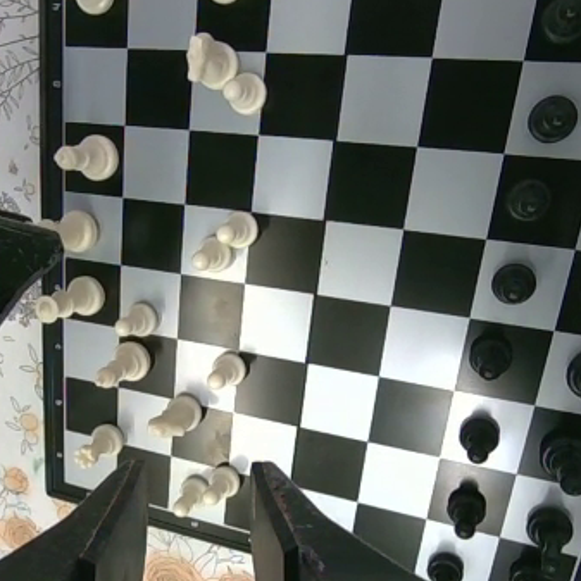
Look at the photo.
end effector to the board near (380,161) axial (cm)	16.1
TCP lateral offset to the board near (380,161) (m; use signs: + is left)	-0.073
